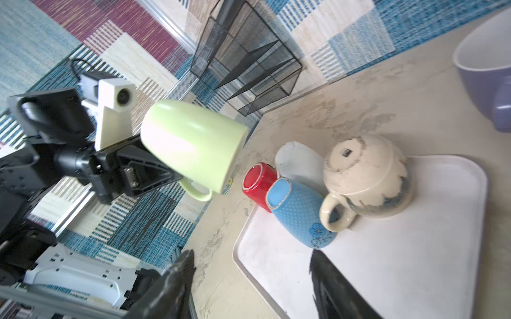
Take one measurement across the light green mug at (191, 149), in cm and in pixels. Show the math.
Actual span ≈ 11.0 cm
Edges: (140, 128), (232, 166)
Apparent span = √((232 − 140)² + (166 − 128)²) = 100 px
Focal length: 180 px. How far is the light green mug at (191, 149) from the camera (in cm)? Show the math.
Distance = focal length × actual span ÷ apparent span = 180 × 11.0 ÷ 100 = 19.8 cm
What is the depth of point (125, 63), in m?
0.73
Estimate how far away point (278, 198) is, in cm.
27.4
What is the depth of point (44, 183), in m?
0.26
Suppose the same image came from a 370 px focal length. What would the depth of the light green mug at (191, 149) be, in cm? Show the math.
Distance = focal length × actual span ÷ apparent span = 370 × 11.0 ÷ 100 = 40.7 cm
